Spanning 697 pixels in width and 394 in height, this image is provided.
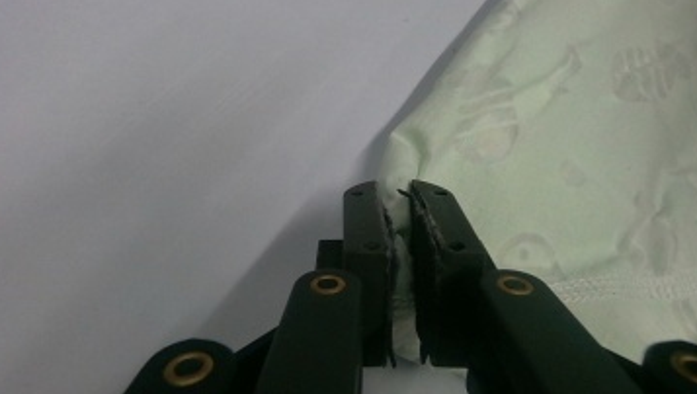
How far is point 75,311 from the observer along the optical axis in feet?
0.32

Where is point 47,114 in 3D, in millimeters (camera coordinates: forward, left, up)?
(115, 81, 22)

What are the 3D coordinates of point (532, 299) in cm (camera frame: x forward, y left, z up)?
(6.6, -2.9, -1.6)

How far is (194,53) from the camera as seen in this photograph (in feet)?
0.42

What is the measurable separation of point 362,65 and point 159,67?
0.200 feet

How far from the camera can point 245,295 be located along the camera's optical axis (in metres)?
0.10

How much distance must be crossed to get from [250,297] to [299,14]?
0.304 ft

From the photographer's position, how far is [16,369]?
91 mm

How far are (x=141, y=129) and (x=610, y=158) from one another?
0.13 meters

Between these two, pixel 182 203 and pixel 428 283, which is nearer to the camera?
pixel 428 283

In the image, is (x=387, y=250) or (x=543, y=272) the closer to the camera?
(x=387, y=250)

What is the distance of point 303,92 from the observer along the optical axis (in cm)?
12.7

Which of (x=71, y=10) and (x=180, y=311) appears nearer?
(x=180, y=311)

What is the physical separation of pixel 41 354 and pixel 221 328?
3.7 cm

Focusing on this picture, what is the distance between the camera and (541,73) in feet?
0.44

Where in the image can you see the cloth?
(569, 141)

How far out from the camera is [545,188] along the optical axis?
0.11 metres

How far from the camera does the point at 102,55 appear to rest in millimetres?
124
